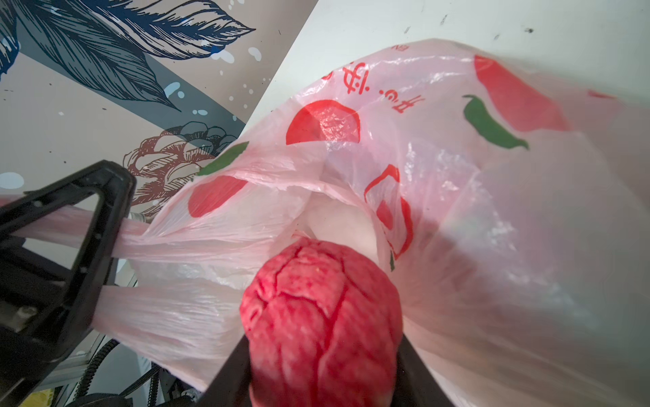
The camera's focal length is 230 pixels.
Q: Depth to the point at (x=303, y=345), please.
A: 0.066 meters
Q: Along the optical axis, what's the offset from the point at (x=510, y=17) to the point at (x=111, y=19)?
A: 0.083 meters
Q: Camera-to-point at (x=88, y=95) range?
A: 0.317 meters
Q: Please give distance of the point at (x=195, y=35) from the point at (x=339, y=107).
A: 0.353 meters
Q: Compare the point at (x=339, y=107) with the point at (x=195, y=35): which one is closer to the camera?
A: the point at (x=339, y=107)
